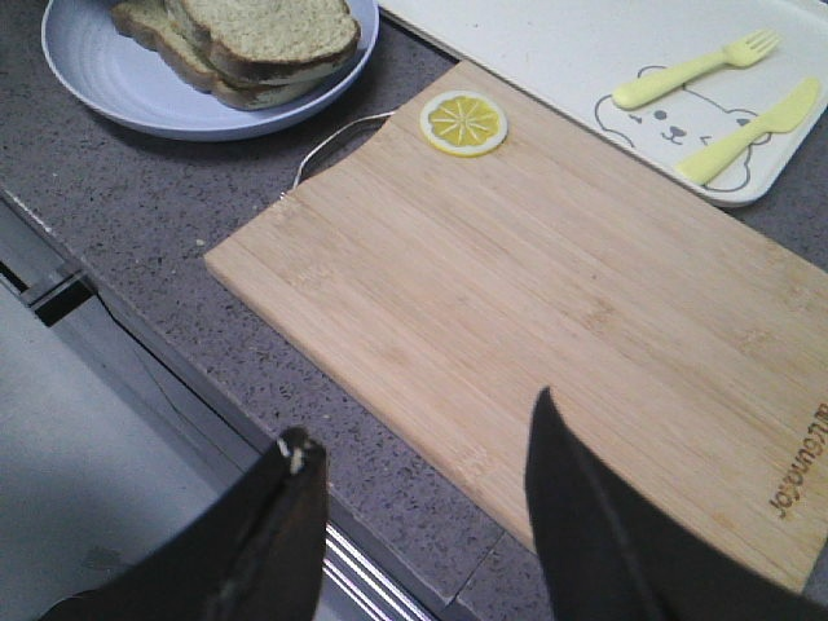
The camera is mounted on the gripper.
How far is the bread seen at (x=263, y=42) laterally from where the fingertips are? The lateral move that lines the hand up with the bread seen at (x=263, y=42) is 3.8in to the left.
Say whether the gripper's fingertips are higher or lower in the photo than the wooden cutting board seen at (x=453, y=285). The gripper's fingertips are lower in the photo.
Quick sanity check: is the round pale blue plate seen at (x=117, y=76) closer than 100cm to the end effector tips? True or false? true
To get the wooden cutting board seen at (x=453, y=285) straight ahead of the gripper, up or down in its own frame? In the gripper's own frame, pointing straight at the wooden cutting board seen at (x=453, y=285) requires the gripper to move down.
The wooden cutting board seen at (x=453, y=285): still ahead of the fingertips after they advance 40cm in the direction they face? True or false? false
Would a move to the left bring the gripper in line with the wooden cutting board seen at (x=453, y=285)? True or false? false
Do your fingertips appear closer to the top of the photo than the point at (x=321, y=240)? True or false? False.
